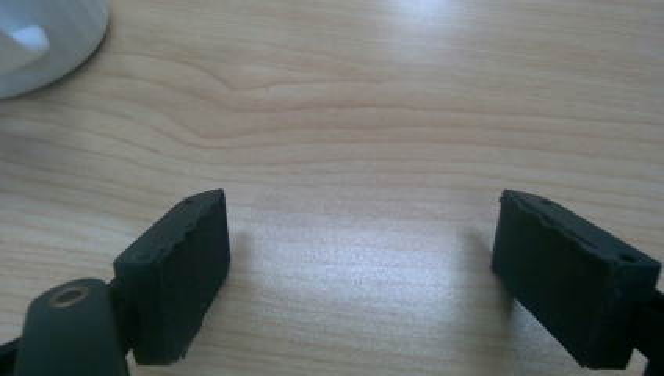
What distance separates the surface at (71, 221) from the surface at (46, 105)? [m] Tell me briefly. Straight line: 0.057 m.
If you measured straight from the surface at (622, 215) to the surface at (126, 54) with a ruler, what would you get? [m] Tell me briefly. It's about 0.203 m.
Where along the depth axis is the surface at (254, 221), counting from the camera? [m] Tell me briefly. Looks like 0.111 m.
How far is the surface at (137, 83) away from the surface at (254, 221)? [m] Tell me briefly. 0.083 m or so.
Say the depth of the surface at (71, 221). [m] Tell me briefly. The surface at (71, 221) sits about 0.111 m away.
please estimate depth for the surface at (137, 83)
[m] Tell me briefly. Roughly 0.140 m.
